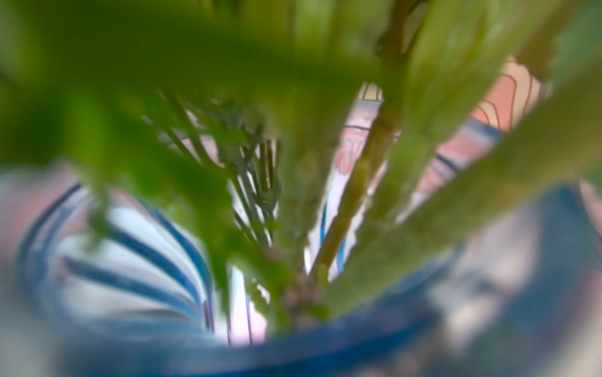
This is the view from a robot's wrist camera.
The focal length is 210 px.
depth reading for the point at (x=195, y=350):
8.3 cm
the point at (x=396, y=336) distance to camera:
8.0 cm
the point at (x=508, y=87) depth:
30.2 cm
